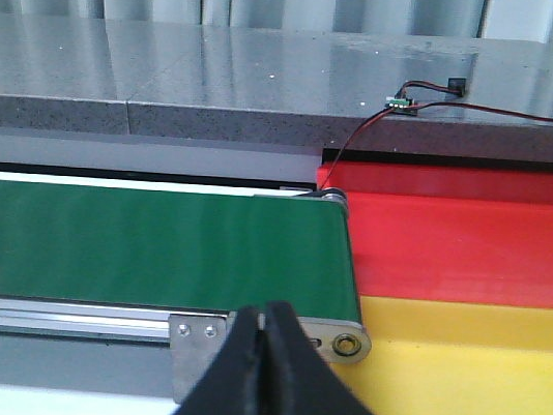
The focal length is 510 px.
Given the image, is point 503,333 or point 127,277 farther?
point 503,333

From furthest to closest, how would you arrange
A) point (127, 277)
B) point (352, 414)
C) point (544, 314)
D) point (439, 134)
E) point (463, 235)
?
point (439, 134)
point (463, 235)
point (544, 314)
point (127, 277)
point (352, 414)

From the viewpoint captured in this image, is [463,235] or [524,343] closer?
[524,343]

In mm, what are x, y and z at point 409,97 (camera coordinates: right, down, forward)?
(152, -126, 591)

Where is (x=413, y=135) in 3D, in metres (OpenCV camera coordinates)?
(0.147, -0.078, 0.554)

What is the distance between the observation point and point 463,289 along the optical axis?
438 millimetres

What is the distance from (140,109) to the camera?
22.01 inches

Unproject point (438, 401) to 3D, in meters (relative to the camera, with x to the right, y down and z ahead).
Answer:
(0.102, 0.122, 0.327)

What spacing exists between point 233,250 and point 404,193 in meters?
0.305

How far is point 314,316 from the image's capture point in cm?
29.2

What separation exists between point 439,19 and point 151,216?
100.1cm

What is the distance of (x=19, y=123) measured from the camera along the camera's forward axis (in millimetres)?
579

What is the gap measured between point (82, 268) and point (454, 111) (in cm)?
43.6

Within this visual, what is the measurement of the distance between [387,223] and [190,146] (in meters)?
0.238

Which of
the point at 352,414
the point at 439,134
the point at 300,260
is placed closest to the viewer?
the point at 352,414

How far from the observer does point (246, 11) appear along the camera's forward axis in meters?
1.175

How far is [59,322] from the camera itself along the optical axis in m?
0.295

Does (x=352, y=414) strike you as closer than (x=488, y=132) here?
Yes

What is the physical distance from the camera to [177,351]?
0.976 feet

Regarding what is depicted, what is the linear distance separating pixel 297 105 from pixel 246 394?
1.709ft

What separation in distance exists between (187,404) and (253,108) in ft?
1.660

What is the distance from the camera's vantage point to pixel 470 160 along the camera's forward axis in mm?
585

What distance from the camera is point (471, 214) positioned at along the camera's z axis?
55.8 centimetres
